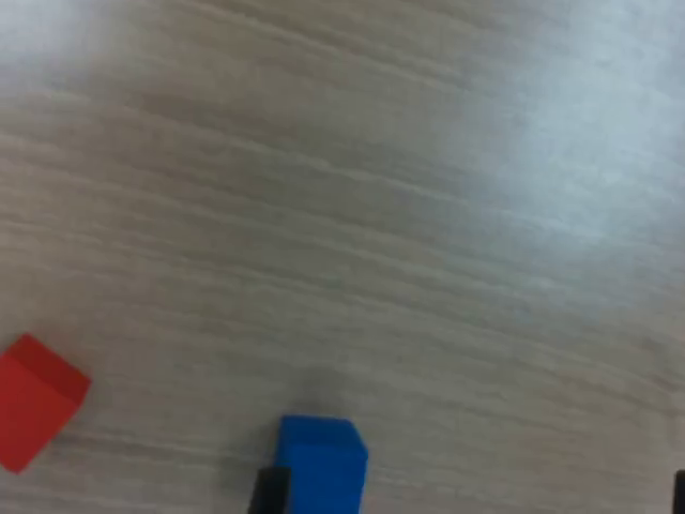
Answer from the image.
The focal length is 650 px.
What's the camera depth reading for the spot at pixel [652, 354], in inches?
About 9.8 inches.
how far away is the spot at pixel [468, 24] from the spot at pixel [441, 168]
[inches]
About 1.9 inches.
How far away does the spot at pixel [439, 211] sit from the point where this was shot, in inches?
About 8.9 inches.
How far is the spot at pixel [468, 24] from where the picture was taken, in inches?
About 8.7 inches.
How far is the spot at pixel [400, 457] from where the picture was taken, in inches?
About 9.2 inches.
